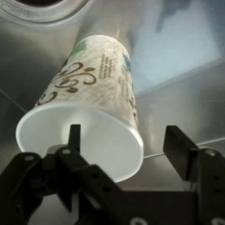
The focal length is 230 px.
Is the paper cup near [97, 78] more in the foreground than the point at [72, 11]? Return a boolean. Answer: true
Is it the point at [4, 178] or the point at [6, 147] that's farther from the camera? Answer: the point at [6, 147]
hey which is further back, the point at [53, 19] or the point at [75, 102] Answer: the point at [53, 19]
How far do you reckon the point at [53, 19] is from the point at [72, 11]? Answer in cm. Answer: 2.0 centimeters
